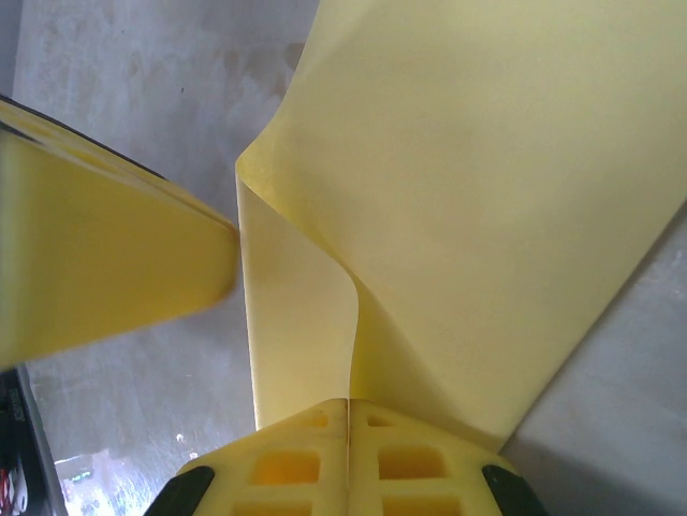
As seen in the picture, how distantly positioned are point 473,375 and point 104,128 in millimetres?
246

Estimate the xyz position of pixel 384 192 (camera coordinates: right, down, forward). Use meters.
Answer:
(0.009, -0.016, 0.097)

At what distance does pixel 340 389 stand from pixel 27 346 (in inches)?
2.48

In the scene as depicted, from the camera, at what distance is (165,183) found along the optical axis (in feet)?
0.339

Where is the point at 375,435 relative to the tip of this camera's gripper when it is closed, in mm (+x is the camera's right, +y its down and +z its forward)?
(5, -5, -20)

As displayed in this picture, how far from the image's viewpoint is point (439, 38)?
0.088 metres

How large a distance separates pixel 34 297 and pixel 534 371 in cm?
8.1

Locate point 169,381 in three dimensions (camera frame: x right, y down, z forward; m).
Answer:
(-0.070, 0.048, 0.169)

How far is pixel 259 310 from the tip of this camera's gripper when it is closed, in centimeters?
4.6

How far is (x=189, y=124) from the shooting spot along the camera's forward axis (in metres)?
0.166

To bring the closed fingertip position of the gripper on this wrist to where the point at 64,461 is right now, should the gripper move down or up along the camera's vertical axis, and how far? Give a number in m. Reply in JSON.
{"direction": "down", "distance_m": 0.092}

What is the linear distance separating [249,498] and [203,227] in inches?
1.81

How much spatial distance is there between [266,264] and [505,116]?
7.5 centimetres

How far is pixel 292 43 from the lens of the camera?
0.123 m

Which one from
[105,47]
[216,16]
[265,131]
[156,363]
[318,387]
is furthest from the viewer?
[105,47]

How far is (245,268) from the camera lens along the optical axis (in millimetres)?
133

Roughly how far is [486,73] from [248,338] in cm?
9.7

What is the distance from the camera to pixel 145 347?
187mm

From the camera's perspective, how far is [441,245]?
8.6 cm

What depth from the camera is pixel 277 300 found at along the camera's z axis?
11.9 centimetres

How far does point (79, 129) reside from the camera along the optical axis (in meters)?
0.274

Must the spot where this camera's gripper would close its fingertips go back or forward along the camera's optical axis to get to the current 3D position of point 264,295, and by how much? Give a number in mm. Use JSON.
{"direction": "forward", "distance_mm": 30}

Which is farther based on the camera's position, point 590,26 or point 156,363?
point 156,363

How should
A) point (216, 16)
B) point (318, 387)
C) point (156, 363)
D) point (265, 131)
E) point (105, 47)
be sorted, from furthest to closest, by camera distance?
point (105, 47)
point (156, 363)
point (216, 16)
point (265, 131)
point (318, 387)

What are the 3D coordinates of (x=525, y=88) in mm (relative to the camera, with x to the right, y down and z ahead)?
(33, -31, 76)

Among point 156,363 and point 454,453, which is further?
point 156,363

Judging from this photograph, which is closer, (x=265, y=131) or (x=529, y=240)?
(x=529, y=240)
